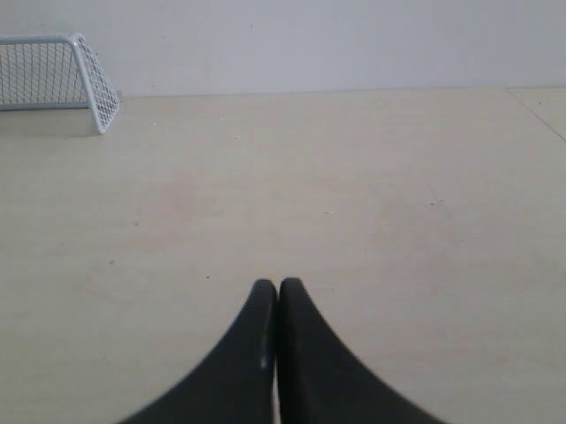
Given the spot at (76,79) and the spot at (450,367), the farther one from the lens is the spot at (76,79).
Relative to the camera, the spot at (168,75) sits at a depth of 66.2 cm.
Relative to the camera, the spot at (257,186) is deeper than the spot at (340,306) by 13.8 cm.
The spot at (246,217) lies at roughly 41.7 cm from the camera.
